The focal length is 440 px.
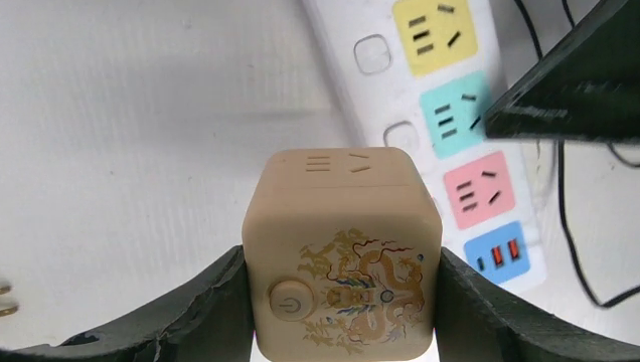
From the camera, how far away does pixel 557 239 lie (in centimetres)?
29.4

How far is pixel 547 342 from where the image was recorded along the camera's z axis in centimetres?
6.7

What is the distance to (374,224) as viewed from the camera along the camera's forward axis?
11.4cm

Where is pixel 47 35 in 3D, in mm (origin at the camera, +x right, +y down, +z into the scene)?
(-139, -74, 237)

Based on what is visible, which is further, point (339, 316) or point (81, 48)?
point (81, 48)

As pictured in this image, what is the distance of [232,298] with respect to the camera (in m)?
0.110

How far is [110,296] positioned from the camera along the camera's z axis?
266 millimetres

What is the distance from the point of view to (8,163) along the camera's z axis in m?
0.246

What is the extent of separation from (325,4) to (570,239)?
0.737 feet

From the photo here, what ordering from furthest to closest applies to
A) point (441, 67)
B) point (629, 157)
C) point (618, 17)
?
point (629, 157)
point (441, 67)
point (618, 17)

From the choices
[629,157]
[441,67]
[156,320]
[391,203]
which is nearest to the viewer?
[156,320]

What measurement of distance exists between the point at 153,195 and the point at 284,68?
103mm

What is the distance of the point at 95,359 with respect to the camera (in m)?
0.055

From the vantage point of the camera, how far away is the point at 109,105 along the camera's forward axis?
0.247 meters

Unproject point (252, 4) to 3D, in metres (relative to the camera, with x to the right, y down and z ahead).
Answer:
(-0.037, -0.095, 0.245)

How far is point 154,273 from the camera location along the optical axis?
10.48 inches

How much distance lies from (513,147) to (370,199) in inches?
6.27

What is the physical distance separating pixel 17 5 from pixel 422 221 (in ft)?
0.769

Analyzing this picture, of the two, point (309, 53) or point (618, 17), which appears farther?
point (309, 53)

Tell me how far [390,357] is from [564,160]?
0.708ft

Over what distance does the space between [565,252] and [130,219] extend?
283 millimetres

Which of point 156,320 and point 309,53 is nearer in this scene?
point 156,320

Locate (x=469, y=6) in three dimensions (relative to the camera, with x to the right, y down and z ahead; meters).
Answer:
(0.075, -0.088, 0.224)
